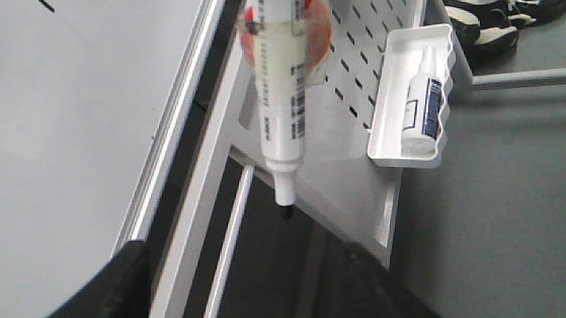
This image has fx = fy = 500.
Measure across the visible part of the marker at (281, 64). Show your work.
True size ≈ 1.4 cm
Edges: (255, 66), (305, 64)
Size in the image = √((305 − 255)² + (66 − 64)²) = 50 px
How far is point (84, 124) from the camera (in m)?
0.296
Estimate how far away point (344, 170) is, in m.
0.586
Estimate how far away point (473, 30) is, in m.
0.972
